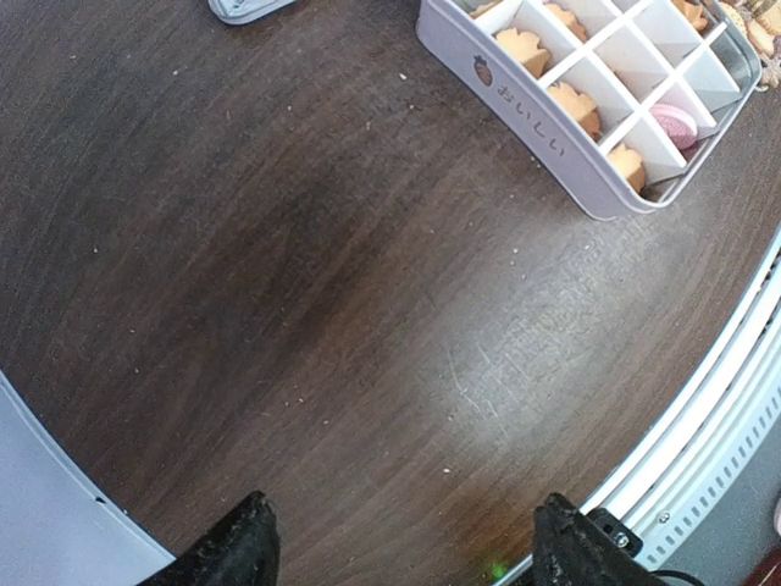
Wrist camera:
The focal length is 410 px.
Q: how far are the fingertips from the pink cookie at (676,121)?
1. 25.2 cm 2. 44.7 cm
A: 1
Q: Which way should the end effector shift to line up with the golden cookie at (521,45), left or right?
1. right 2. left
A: 1
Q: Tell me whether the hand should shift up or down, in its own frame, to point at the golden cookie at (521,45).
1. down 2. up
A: 2
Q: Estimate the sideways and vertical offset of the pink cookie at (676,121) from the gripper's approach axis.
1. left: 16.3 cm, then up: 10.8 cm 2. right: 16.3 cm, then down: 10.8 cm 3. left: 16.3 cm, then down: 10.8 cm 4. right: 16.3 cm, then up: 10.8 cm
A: 4
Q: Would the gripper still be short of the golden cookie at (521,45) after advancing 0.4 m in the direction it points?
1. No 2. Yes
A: 1
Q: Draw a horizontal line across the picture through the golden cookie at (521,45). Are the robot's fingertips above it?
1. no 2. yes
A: 1
